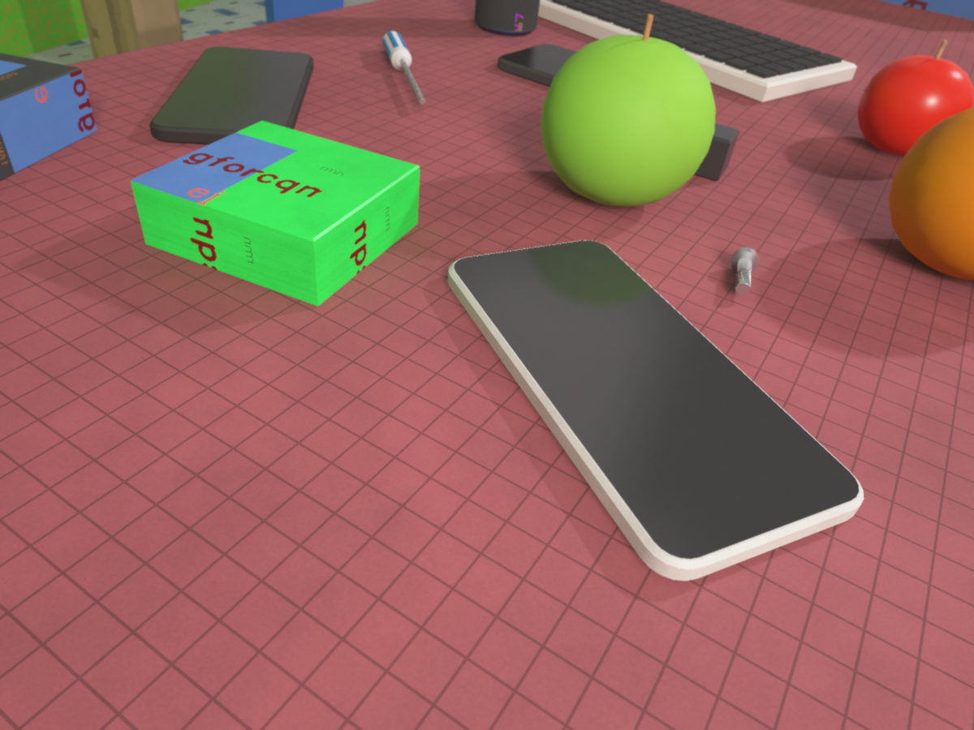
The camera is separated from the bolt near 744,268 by 29.3cm.
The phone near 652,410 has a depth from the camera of 21.7cm.
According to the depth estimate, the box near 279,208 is 25.2cm from the camera.
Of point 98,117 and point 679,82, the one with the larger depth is point 98,117.
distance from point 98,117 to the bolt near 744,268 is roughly 33.5cm
